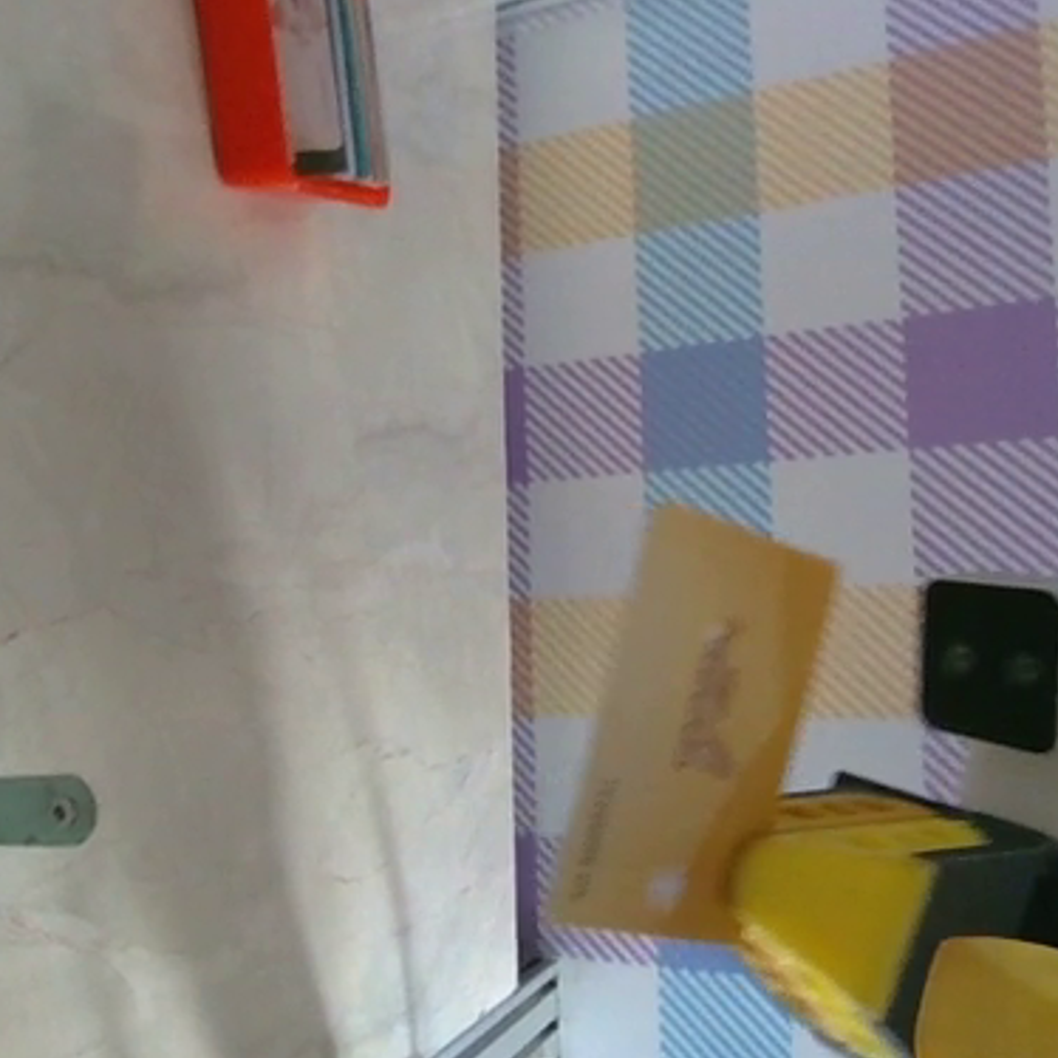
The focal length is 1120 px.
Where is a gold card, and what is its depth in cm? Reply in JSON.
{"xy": [722, 632], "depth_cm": 22.4}
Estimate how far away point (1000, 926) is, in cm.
23.7
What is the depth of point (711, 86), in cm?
80.2
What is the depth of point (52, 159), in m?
0.390
